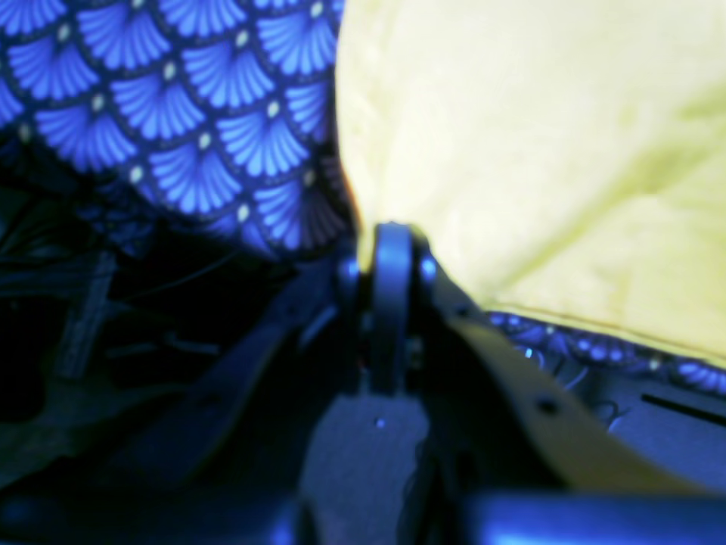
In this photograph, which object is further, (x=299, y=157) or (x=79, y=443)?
(x=79, y=443)

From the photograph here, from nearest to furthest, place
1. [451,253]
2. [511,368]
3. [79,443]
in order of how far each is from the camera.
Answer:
1. [511,368]
2. [451,253]
3. [79,443]

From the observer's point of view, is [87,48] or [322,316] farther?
[87,48]

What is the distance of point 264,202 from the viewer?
0.148 meters

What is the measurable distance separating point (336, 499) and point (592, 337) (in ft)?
2.959

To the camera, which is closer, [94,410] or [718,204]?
[718,204]

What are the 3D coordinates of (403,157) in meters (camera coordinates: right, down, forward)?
(0.013, -0.037, 0.134)

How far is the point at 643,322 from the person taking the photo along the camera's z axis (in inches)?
5.71

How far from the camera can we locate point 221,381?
68 mm

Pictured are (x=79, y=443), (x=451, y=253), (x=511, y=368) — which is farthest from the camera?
(x=79, y=443)

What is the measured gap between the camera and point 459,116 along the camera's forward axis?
0.464 feet

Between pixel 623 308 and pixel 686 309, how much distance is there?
0.081ft

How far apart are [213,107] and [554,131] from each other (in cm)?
12.2

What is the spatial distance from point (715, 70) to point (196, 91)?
186mm

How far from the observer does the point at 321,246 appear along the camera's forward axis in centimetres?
14.8

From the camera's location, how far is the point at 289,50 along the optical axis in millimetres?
151

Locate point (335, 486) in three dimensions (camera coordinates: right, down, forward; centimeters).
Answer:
(-6.0, 47.1, 90.1)

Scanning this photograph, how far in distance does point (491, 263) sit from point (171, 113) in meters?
0.124

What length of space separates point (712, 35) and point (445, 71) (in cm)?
9.9

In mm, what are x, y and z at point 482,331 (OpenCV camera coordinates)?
(24, 12, 82)

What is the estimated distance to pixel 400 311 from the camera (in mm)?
100

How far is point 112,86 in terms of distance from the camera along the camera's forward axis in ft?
0.489

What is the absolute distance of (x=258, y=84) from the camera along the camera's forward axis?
15.1cm
